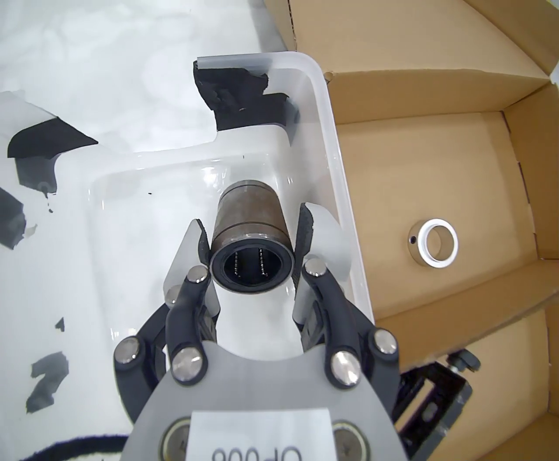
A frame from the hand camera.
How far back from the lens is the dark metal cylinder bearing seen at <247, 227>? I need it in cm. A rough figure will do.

11 cm from the camera.

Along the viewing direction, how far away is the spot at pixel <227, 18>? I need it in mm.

About 209 mm.

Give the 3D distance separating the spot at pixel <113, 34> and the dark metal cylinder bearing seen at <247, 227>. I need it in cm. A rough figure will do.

That's roughly 26 cm.

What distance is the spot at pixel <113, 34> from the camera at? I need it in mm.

Roughly 195 mm.

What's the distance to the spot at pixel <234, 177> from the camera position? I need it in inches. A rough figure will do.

Somewhere near 8 in.

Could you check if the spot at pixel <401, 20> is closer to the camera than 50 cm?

Yes

